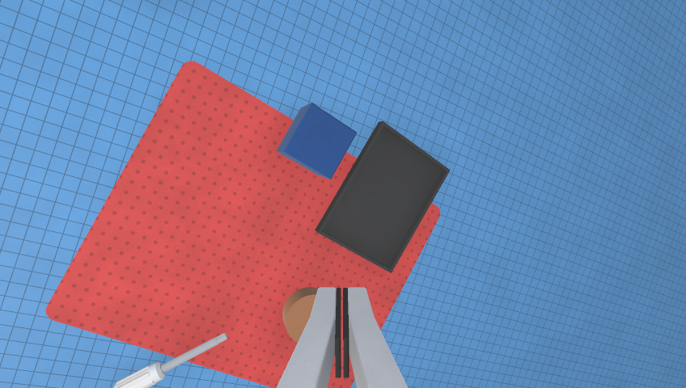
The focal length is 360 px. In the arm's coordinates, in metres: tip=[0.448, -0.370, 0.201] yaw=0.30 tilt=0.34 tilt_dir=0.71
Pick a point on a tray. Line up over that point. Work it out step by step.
Tray: pixel (383, 198)
Going straight down, the gripper lands at: (279, 220)
Offset right in the picture ≈ 0.121 m
Offset up in the picture ≈ 0.020 m
Picture right, in the arm's axes = (cos(yaw), sin(yaw)) = (cos(0.30), sin(0.30)) = (0.955, 0.296)
Picture up, in the arm's axes = (-sin(yaw), cos(yaw)) = (-0.296, 0.955)
Move = offset right × picture right + offset up × picture up = 0.121 × (0.955, 0.296) + 0.020 × (-0.296, 0.955) = (0.110, 0.055) m
Target = tip + move = (0.448, -0.370) + (0.110, 0.055) = (0.558, -0.315) m
Distance to move = √(0.110² + 0.055²) = 0.123 m
Lined up already (within 0.02 m)? 0.123 ≥ 0.02, so no
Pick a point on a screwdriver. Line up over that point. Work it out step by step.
Screwdriver: pixel (160, 369)
Going straight down, the gripper lands at: (279, 220)
Offset right in the picture ≈ -0.125 m
Offset up in the picture ≈ -0.139 m
Picture right, in the arm's axes = (cos(yaw), sin(yaw)) = (cos(0.30), sin(0.30)) = (0.955, 0.296)
Picture up, in the arm's axes = (-sin(yaw), cos(yaw)) = (-0.296, 0.955)
Move = offset right × picture right + offset up × picture up = -0.125 × (0.955, 0.296) + (-0.139) × (-0.296, 0.955) = (-0.078, -0.170) m
Target = tip + move = (0.448, -0.370) + (-0.078, -0.170) = (0.370, -0.540) m
Distance to move = √((-0.078)² + (-0.170)²) = 0.187 m
Lined up already (within 0.02 m)? 0.187 ≥ 0.02, so no
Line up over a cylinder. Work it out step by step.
Cylinder: pixel (298, 311)
Going straight down, the gripper lands at: (279, 220)
Offset right in the picture ≈ 0.014 m
Offset up in the picture ≈ -0.096 m
Picture right, in the arm's axes = (cos(yaw), sin(yaw)) = (cos(0.30), sin(0.30)) = (0.955, 0.296)
Picture up, in the arm's axes = (-sin(yaw), cos(yaw)) = (-0.296, 0.955)
Move = offset right × picture right + offset up × picture up = 0.014 × (0.955, 0.296) + (-0.096) × (-0.296, 0.955) = (0.042, -0.088) m
Target = tip + move = (0.448, -0.370) + (0.042, -0.088) = (0.490, -0.458) m
Distance to move = √(0.042² + (-0.088)²) = 0.098 m
Lined up already (within 0.02 m)? 0.098 ≥ 0.02, so no
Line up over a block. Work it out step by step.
Block: pixel (316, 141)
Going straight down, the gripper lands at: (279, 220)
Offset right in the picture ≈ 0.029 m
Offset up in the picture ≈ 0.086 m
Picture right, in the arm's axes = (cos(yaw), sin(yaw)) = (cos(0.30), sin(0.30)) = (0.955, 0.296)
Picture up, in the arm's axes = (-sin(yaw), cos(yaw)) = (-0.296, 0.955)
Move = offset right × picture right + offset up × picture up = 0.029 × (0.955, 0.296) + 0.086 × (-0.296, 0.955) = (0.002, 0.091) m
Target = tip + move = (0.448, -0.370) + (0.002, 0.091) = (0.450, -0.279) m
Distance to move = √(0.002² + 0.091²) = 0.091 m
Lined up already (within 0.02 m)? 0.091 ≥ 0.02, so no
